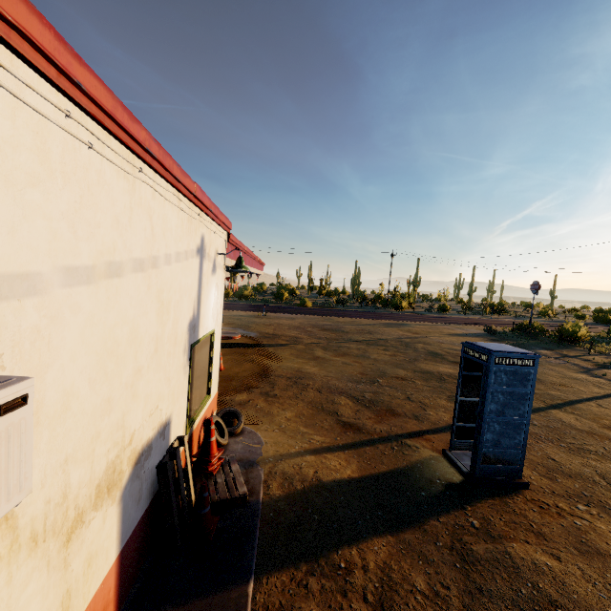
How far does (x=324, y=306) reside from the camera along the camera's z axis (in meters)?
41.1

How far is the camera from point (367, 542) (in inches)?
178

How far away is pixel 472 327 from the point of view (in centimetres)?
2950

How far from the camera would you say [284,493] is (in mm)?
5438

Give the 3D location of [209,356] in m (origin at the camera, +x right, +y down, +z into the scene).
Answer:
(-2.14, 1.14, 6.82)

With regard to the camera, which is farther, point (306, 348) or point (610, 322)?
point (610, 322)

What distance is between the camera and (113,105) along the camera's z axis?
7.63 feet

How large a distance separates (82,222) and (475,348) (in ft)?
22.2

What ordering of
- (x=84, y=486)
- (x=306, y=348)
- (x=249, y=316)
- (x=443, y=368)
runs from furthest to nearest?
1. (x=249, y=316)
2. (x=306, y=348)
3. (x=443, y=368)
4. (x=84, y=486)

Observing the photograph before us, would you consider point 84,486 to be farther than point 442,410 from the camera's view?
No

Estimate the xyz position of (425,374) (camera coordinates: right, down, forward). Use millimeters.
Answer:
(5304, 3064, 13523)

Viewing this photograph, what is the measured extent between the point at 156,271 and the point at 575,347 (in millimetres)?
29504

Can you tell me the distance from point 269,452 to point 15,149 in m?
6.47

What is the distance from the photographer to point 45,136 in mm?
1824

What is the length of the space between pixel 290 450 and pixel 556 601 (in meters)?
4.59

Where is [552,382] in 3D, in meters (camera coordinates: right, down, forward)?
(10.95, 3.41, 13.55)

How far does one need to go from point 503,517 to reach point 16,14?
793 cm

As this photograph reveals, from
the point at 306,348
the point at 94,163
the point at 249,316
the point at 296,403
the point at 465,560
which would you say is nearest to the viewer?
the point at 94,163

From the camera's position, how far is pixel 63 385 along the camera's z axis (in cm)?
215

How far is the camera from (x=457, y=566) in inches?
168

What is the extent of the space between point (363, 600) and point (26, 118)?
18.0ft

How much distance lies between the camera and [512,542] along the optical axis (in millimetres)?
4711

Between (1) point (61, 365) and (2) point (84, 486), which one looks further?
(2) point (84, 486)
